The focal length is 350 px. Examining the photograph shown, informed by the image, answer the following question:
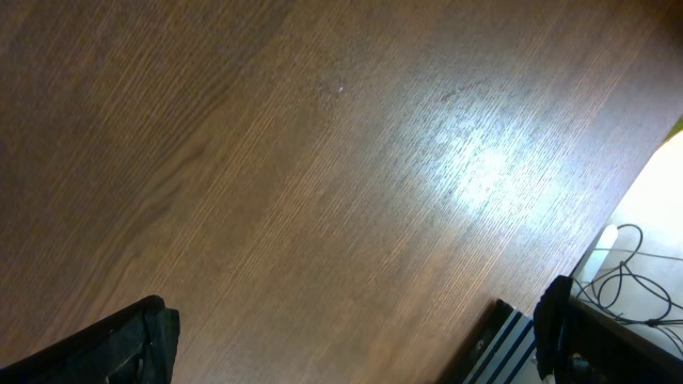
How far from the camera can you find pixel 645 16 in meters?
0.326

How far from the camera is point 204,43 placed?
0.249 m

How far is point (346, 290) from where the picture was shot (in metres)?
0.313

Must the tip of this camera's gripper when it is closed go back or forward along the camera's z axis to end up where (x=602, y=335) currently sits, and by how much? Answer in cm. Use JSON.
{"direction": "back", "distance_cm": 2.6}

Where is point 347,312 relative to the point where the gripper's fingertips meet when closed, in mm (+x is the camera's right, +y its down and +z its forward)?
(9, 76, 223)

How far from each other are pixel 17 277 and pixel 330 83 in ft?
0.900

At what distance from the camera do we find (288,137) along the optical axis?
27.5 centimetres

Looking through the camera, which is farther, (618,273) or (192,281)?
(618,273)

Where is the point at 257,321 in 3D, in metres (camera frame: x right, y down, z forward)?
(-0.070, 0.113, 0.300)

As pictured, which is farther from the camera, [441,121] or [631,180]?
[631,180]

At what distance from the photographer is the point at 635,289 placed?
1.332 metres

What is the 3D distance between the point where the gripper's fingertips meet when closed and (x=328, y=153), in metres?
0.201

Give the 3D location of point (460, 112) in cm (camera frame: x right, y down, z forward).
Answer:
(10.7, -6.9, 30.3)

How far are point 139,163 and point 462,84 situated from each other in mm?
269

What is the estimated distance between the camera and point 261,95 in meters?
0.265

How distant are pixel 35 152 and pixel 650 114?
0.543 m

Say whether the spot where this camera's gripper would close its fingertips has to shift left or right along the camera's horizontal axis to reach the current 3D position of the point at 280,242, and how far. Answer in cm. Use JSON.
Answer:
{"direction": "left", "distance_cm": 4.9}

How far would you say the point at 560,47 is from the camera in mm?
313

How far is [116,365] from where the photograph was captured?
2.83 inches

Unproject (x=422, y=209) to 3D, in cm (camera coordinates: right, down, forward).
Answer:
(7.6, 1.7, 31.4)

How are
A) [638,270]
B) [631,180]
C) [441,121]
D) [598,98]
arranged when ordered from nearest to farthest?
1. [441,121]
2. [598,98]
3. [631,180]
4. [638,270]

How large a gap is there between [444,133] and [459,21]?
93 mm

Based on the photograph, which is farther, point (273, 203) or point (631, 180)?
point (631, 180)

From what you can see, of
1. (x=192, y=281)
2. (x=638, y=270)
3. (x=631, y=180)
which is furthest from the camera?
(x=638, y=270)

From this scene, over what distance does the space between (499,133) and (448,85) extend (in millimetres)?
68

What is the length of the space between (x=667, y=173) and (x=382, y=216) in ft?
5.090

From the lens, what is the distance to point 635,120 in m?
0.347
